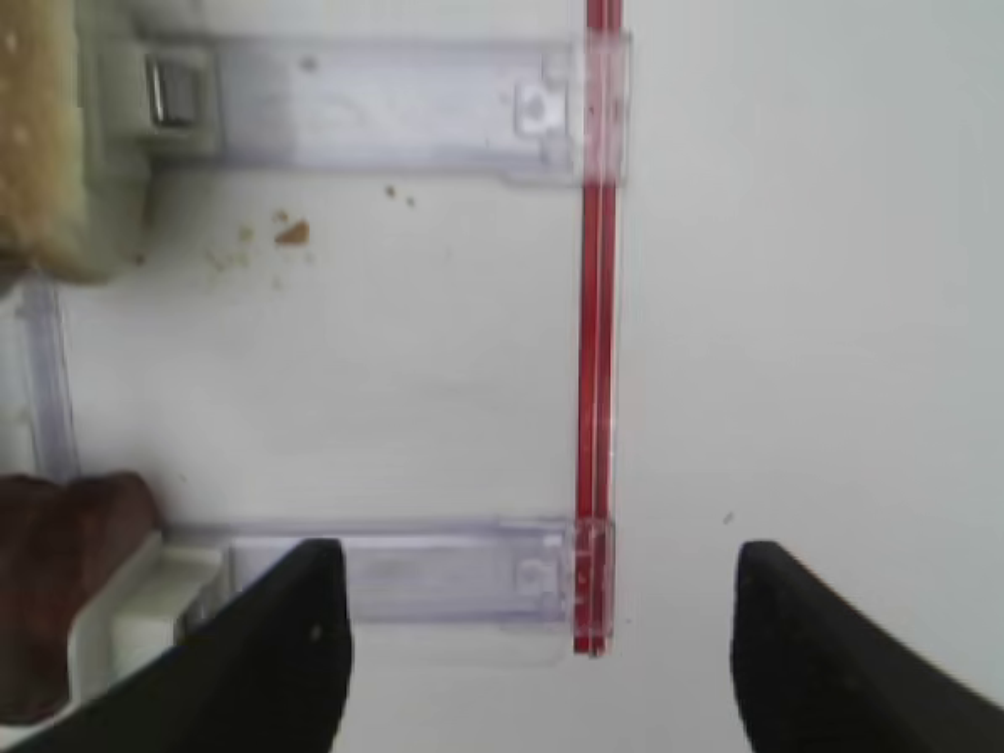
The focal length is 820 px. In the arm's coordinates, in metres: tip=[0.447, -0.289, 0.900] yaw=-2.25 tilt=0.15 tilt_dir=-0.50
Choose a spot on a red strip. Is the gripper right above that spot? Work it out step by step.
Red strip: pixel (596, 337)
Going straight down, the gripper lands at: (550, 381)
Gap right in the image ≈ 0.014 m
Gap up in the image ≈ 0.013 m
Image right, in the arm's axes = (cos(yaw), sin(yaw)) = (cos(-2.25), sin(-2.25)) = (-0.628, -0.778)
Image up, in the arm's axes = (-sin(yaw), cos(yaw)) = (0.778, -0.628)
Move = gap right * image right + gap up * image up = 0.014 * (-0.628, -0.778) + 0.013 * (0.778, -0.628) = (0.001, -0.019) m
New position = tip + move = (0.447, -0.289) + (0.001, -0.019) = (0.448, -0.308) m
Length of the move = sqrt(0.001^2 + (-0.019)^2) = 0.019 m
Lined up (within 0.02 m)? 0.019 < 0.02, so yes
